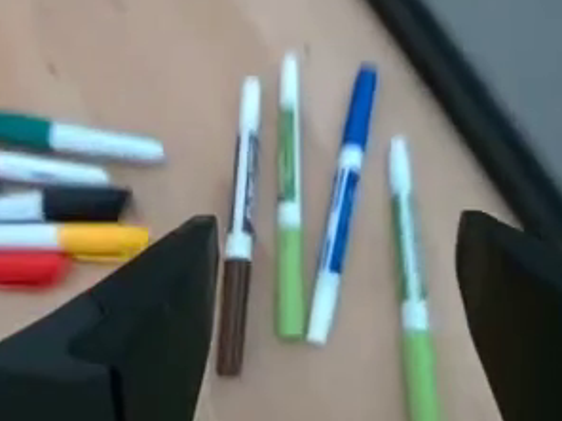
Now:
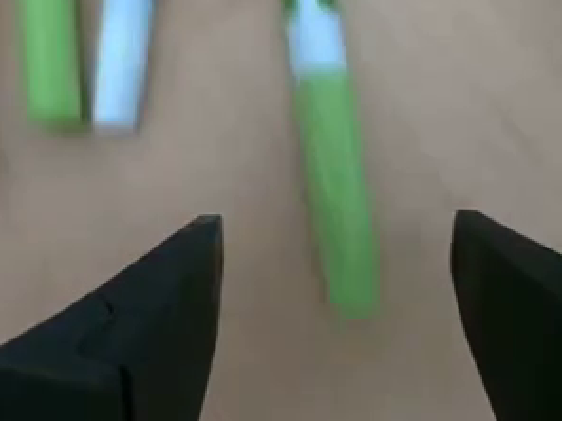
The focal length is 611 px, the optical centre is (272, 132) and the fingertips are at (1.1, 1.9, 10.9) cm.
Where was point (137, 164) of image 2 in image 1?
[323, 368]
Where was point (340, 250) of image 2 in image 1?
out of view
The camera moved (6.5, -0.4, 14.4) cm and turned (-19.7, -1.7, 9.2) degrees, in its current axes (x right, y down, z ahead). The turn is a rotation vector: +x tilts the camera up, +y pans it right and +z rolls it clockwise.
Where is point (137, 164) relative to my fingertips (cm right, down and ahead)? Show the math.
Match in image 1: (323, 368)
Lens distortion: small
Without the rotation = (323, 368) rotated by (19.7, 1.7, -9.2) degrees = (356, 137)
Disparity in x = 356 − 137 = 219 px
Pixels from centre = 356 − 272 = 84 px
Depth = (focal length × move right − pixels from centre × move ahead) ÷ disparity = (611 × 6.5 − 84 × 14.4) ÷ 219 = (3971.5 − 1209.6) ÷ 219 = 2761.9 ÷ 219 = 12.6 cm
Right of the camera = (x − centre x) × depth ÷ focal length = (137 − 272) × 12.6 ÷ 611 = -2.8 cm
Down from the camera = (y − centre y) × depth ÷ focal length = (164 − 132) × 12.6 ÷ 611 = 0.7 cm
From the fingertips = (right, down, depth) − fingertips = (-2.8, 0.7, 12.6) − (1.1, 1.9, 10.9) = (-3.9, -1.2, 1.7) cm
If I closed now, would that point be between the fingertips? no
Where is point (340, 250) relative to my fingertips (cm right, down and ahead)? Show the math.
Match in image 1: out of view, so can't triangulate
Estimated depth ≈ 11.9 cm
Right of the camera = (x − centre x) × depth ÷ focal length = (340 − 272) × 11.9 ÷ 611 = 1.3 cm
Down from the camera = (y − centre y) × depth ÷ focal length = (250 − 132) × 11.9 ÷ 611 = 2.3 cm
From the fingertips = (right, down, depth) − fingertips = (1.3, 2.3, 11.9) − (1.1, 1.9, 10.9) = (0.2, 0.4, 1.0) cm
If I closed now, would that point be between the fingertips? maybe
